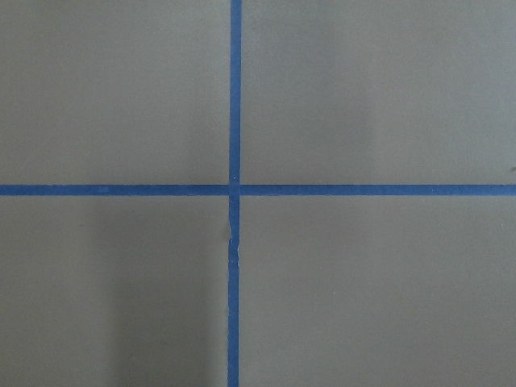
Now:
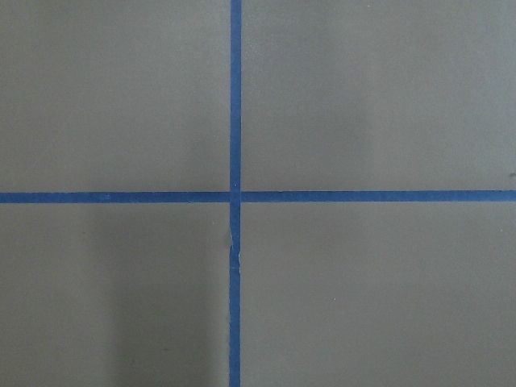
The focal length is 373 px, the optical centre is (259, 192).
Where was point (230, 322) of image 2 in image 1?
[228, 316]
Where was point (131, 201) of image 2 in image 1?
[130, 194]
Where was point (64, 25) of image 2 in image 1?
[62, 16]
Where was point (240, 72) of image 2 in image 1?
[240, 65]
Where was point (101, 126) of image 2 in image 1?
[100, 119]
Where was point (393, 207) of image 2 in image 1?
[393, 201]
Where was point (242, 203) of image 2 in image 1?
[241, 196]
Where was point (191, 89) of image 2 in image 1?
[190, 81]
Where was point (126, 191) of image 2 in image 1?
[125, 184]
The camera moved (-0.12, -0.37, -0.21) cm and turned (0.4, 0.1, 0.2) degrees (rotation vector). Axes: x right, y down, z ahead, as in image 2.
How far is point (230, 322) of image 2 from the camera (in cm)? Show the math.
Match in image 1: (228, 316)
Lens distortion: small
With the camera's turn undone = (228, 316) rotated by (-0.4, -0.1, -0.2) degrees = (228, 319)
Disparity in y = 319 - 322 = -3 px, too small to triangulate
Estimated depth: about 34.1 cm
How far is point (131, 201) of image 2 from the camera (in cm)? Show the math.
Match in image 1: (130, 194)
Lens distortion: small
With the camera's turn undone = (130, 194) rotated by (-0.4, -0.1, -0.2) degrees = (129, 197)
Disparity in y = 197 - 201 = -4 px, too small to triangulate
Estimated depth: about 34.7 cm
